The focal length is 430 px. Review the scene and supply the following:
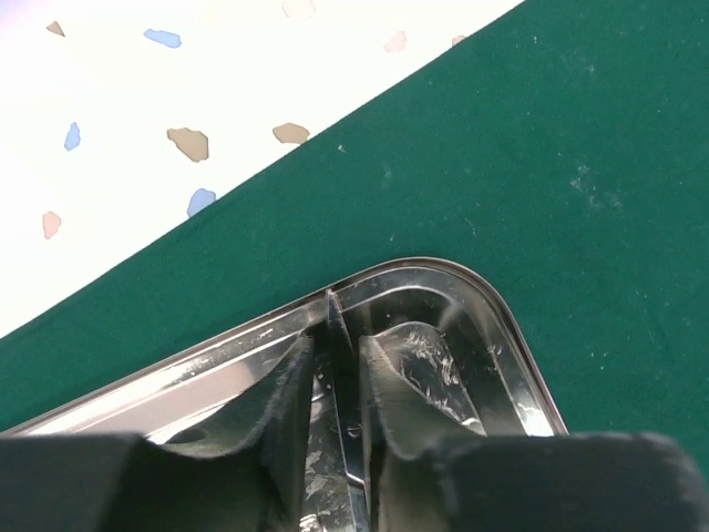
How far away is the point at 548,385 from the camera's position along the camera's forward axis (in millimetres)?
145

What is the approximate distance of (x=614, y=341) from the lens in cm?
14.4

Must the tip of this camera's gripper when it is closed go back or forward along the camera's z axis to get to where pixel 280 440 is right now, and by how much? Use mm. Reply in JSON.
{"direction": "back", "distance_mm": 78}

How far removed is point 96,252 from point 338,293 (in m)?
0.095

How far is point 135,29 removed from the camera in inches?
6.62

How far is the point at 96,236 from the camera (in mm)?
164

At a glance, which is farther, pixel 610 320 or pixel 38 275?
pixel 38 275

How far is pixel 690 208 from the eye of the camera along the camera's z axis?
0.145 meters

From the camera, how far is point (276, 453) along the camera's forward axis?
65mm

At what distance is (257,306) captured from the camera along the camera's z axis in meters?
0.155

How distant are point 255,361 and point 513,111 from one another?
0.128 m

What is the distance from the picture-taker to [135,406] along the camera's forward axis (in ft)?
0.505

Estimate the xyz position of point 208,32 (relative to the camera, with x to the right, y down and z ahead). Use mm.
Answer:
(-59, -92, 165)

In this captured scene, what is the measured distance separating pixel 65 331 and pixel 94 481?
16.0cm

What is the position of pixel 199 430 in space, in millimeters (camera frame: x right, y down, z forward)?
(-27, 27, 72)

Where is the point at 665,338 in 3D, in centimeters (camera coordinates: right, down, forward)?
(10.2, 2.3, 14.3)

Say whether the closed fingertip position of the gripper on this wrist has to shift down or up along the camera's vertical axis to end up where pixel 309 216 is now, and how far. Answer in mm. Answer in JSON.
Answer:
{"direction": "up", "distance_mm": 43}

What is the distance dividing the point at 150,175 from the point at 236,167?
34 mm

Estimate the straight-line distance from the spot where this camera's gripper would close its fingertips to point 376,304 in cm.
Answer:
1.8

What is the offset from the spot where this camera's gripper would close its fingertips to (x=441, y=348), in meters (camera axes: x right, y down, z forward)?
(0.036, 0.003, 0.002)

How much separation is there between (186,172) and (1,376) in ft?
0.344

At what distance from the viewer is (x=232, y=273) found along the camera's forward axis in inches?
6.19

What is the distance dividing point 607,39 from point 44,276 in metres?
0.226
